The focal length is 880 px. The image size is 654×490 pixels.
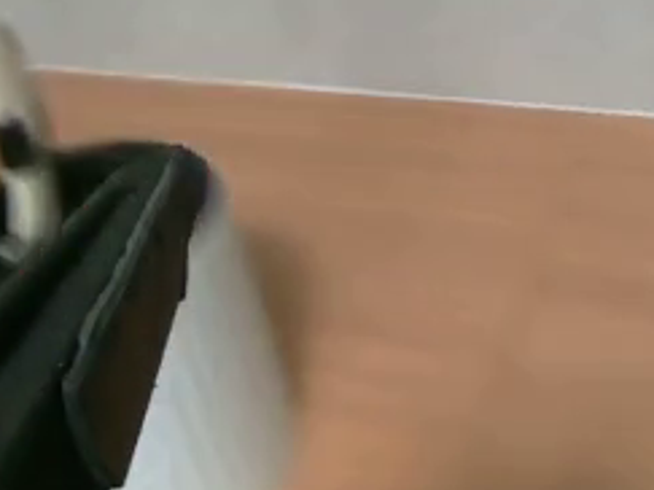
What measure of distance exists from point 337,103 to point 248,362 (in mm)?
491

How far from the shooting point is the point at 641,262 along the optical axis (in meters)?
0.660

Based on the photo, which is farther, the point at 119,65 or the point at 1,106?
the point at 119,65

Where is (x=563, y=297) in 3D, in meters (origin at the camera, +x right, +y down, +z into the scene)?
(0.179, 0.040, 0.644)

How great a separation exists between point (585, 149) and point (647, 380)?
0.988 ft

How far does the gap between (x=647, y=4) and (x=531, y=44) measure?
4.74 inches

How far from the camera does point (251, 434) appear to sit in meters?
0.520

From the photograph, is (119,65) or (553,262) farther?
(119,65)

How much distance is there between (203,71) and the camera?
40.63 inches

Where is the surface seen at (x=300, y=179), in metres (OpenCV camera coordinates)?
(-0.022, -0.062, 0.833)

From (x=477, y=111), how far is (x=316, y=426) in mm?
430

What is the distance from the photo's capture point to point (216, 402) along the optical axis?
488 millimetres

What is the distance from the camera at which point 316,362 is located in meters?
0.632

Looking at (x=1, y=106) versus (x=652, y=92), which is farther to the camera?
(x=652, y=92)

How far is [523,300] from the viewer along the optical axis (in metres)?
0.649

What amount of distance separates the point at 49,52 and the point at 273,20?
1.032 feet

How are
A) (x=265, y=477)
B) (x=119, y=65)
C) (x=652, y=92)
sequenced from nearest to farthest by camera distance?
(x=265, y=477) < (x=652, y=92) < (x=119, y=65)

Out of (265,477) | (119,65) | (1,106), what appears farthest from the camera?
(119,65)

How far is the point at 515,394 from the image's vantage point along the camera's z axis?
0.577m

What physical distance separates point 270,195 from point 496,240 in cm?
22.2

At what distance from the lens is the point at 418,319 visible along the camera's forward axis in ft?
2.134

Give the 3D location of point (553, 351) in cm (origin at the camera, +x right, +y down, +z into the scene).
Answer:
(15.9, 7.5, 60.3)

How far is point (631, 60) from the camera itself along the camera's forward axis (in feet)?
2.612
